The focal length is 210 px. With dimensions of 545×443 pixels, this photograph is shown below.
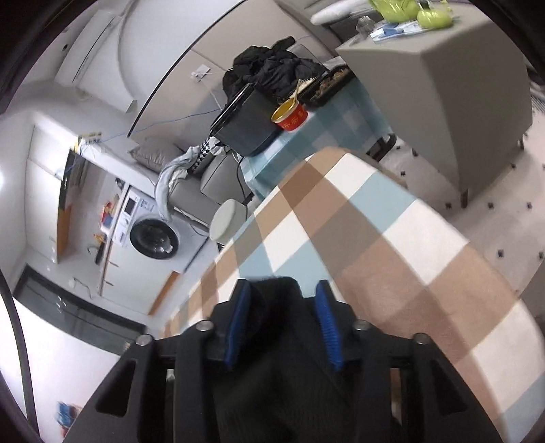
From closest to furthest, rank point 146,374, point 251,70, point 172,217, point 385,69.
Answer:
point 146,374
point 385,69
point 251,70
point 172,217

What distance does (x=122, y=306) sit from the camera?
241.0cm

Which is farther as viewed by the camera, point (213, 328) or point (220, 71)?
point (220, 71)

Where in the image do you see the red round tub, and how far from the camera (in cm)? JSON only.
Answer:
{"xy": [294, 119], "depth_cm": 63.8}

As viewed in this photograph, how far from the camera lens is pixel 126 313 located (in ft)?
7.88

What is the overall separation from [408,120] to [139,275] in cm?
285.1

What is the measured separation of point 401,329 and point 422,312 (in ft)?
0.07

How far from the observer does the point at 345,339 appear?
7.2 centimetres

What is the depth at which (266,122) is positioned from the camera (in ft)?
2.35

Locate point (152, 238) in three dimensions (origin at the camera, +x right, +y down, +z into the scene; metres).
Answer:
(-1.310, 0.040, 1.858)

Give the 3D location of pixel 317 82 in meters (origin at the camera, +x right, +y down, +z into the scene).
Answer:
(0.144, -0.577, 0.629)

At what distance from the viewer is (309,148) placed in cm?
69.0

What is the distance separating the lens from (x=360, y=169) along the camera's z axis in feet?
0.80

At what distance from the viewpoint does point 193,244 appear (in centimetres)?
198.1

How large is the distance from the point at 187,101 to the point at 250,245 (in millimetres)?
2128

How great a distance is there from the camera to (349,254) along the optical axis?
205mm

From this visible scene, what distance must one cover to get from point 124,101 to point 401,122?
8.151 ft

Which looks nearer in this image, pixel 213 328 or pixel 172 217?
pixel 213 328
